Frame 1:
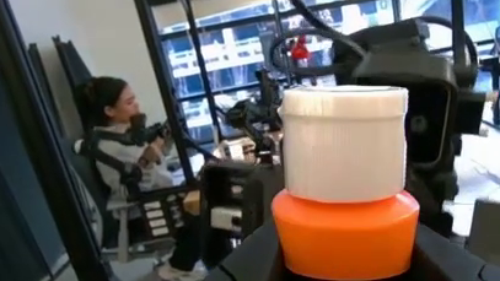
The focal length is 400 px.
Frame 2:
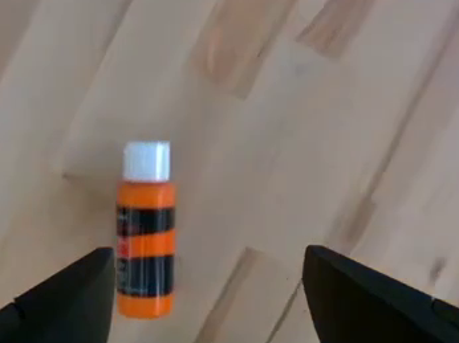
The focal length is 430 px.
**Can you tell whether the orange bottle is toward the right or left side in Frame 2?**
left

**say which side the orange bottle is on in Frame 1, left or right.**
right

